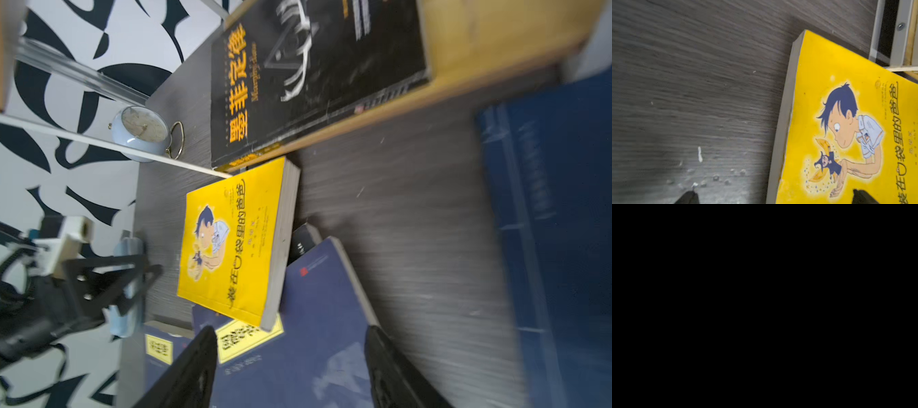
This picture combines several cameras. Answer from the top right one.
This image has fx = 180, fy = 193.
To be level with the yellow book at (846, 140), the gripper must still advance 7.4 cm.
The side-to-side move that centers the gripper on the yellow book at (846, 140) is 6.9 cm to the right.
